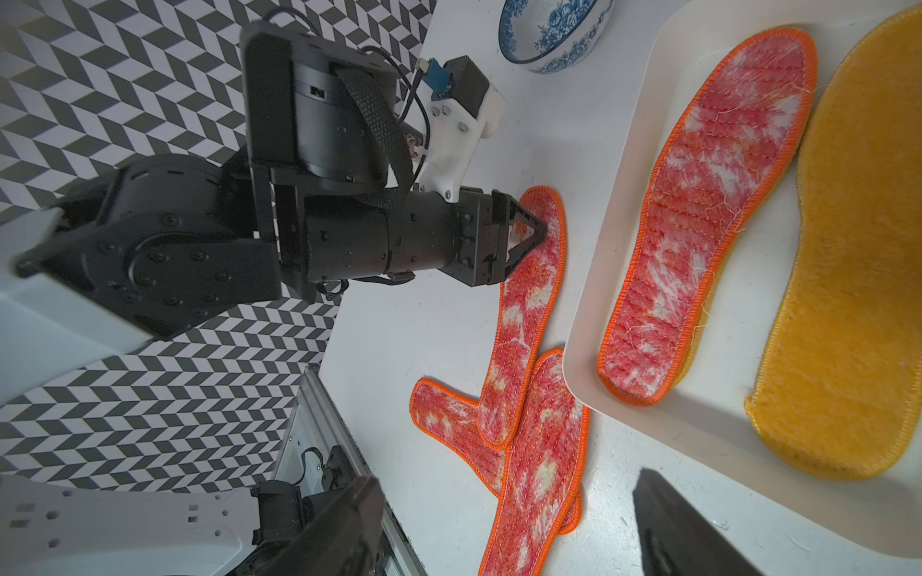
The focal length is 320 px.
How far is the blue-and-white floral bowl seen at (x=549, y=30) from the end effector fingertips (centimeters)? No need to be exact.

40 centimetres

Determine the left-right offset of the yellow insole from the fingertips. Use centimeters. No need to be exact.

right by 18 centimetres

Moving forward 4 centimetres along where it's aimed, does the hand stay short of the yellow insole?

yes

